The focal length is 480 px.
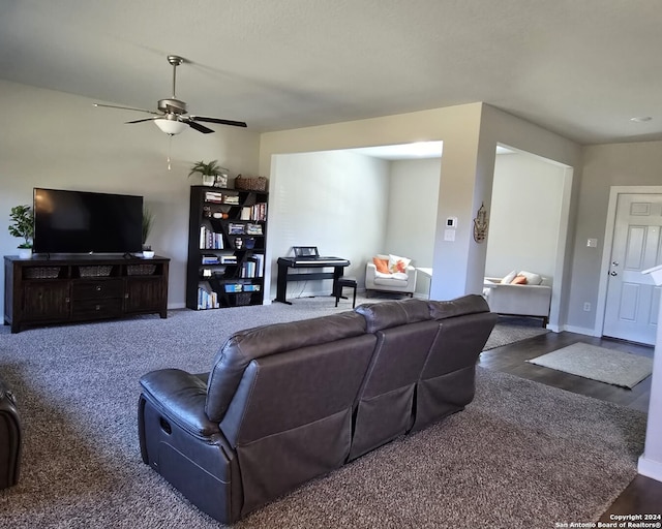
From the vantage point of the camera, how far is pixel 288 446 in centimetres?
211

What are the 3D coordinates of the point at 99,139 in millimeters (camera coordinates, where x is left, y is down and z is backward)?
(2722, -1468, -5645)

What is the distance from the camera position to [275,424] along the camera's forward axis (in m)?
2.02

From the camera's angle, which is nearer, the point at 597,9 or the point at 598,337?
the point at 597,9

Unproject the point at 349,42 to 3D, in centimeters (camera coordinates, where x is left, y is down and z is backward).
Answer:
(-13, -156, -336)

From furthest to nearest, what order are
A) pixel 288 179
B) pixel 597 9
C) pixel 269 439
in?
pixel 288 179
pixel 597 9
pixel 269 439

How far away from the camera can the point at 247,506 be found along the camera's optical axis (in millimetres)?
2008

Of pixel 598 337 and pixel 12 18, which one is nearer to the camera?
pixel 12 18

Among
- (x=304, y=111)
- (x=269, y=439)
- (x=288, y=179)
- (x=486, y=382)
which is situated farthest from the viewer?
(x=288, y=179)

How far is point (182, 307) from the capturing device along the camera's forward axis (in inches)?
261

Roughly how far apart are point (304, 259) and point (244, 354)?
5.81 metres

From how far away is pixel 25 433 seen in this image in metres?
2.72

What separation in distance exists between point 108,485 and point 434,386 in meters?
1.86

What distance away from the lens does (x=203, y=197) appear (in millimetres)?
6359

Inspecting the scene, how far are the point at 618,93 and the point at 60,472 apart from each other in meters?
4.88

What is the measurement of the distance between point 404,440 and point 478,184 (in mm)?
2910

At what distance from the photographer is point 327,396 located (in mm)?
2182

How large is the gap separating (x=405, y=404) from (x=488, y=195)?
119 inches

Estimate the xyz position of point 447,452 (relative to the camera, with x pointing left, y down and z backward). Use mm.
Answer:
(-676, 1091, -2785)

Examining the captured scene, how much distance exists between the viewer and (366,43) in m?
3.36

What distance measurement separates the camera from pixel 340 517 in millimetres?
2107

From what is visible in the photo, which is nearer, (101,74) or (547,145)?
(101,74)

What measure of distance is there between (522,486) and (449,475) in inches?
14.5
